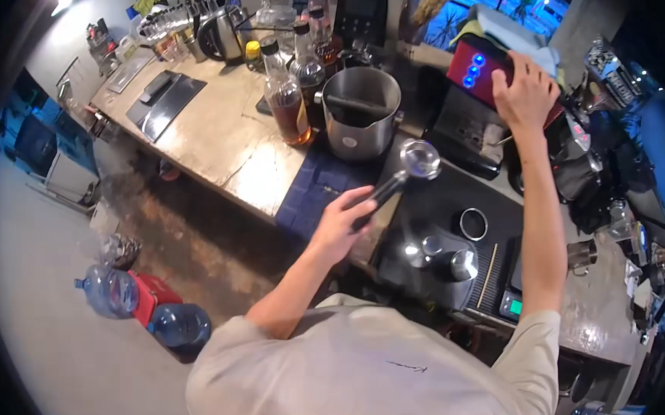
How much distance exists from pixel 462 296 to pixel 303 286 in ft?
1.05

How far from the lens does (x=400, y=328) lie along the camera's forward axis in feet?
1.14

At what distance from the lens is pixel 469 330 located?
1044 mm

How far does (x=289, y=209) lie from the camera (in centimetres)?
49.9

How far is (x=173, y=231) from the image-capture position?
5.054ft

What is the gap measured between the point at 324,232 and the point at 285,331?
0.641ft

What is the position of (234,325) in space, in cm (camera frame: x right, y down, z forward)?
(-16.7, 19.6, 33.4)

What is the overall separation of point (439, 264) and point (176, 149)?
0.78 meters

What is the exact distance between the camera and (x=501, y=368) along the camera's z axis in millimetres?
187

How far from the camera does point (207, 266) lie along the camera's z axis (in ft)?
4.79

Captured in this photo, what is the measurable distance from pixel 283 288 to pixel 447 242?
1.100ft

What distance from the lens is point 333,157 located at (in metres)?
0.53

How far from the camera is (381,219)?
48.6 centimetres

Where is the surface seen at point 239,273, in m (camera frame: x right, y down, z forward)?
(-0.626, 0.437, 1.448)

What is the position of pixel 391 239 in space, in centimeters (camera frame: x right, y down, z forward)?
(11.8, 6.4, 45.8)

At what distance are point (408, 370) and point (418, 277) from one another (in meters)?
0.23

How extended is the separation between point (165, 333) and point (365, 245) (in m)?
1.34

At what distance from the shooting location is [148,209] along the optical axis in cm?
168.6
